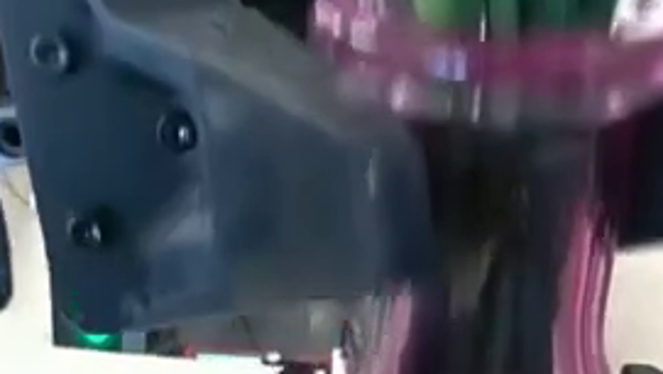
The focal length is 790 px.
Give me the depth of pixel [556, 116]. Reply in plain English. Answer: 7 centimetres.
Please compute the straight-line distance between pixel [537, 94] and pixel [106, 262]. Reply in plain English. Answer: It comes to 7 centimetres.
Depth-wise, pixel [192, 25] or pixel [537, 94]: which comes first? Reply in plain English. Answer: Pixel [537, 94], by the look of it.
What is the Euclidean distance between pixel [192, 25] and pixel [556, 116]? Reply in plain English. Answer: ~4 centimetres
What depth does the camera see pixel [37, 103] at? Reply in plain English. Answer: Roughly 11 centimetres from the viewpoint.
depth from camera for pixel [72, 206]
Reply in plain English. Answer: Close to 11 centimetres.
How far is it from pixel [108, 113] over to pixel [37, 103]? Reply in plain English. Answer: Roughly 1 centimetre in a straight line.
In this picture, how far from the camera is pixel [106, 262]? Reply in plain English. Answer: 11 centimetres or so.
